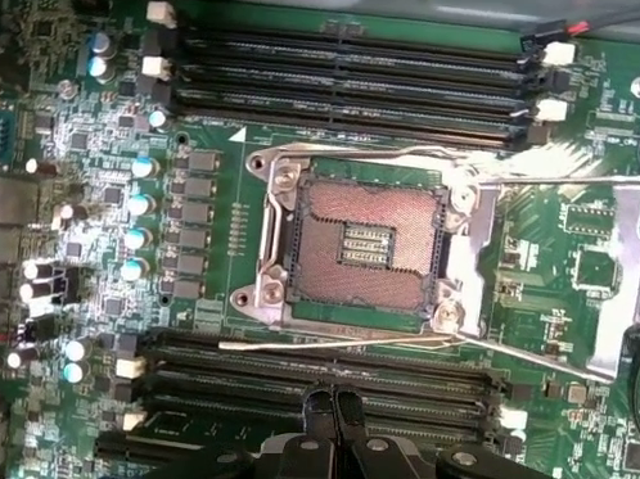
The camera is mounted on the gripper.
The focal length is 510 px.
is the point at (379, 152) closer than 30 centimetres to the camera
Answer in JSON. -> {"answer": true}
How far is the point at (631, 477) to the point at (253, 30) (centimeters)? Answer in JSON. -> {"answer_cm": 23.6}
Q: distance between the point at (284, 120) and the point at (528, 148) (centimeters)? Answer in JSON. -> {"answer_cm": 9.4}
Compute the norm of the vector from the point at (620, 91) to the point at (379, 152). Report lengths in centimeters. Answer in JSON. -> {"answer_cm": 9.7}
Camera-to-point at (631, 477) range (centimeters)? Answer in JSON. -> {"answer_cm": 20.6}
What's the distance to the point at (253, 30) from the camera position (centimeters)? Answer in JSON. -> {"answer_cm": 20.2}
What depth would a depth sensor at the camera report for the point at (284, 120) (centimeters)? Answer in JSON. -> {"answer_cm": 20.1}
